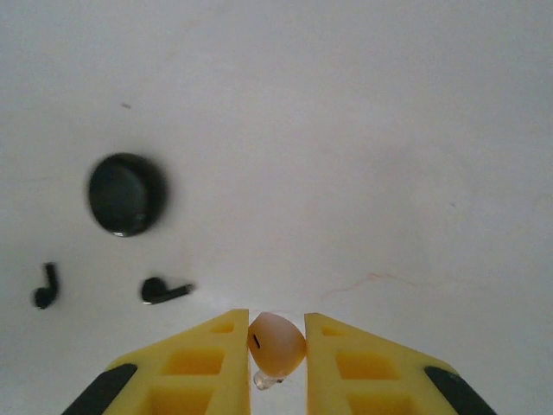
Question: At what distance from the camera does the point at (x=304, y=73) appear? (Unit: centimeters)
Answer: 17.3 centimeters

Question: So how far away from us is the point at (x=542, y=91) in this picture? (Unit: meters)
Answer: 0.145 meters

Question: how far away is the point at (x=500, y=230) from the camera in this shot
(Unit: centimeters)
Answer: 15.5 centimeters

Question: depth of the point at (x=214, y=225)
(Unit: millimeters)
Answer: 196 millimeters

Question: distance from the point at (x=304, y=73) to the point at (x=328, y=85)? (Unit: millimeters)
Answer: 14 millimeters

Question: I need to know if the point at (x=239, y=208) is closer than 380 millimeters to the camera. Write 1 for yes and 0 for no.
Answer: 1

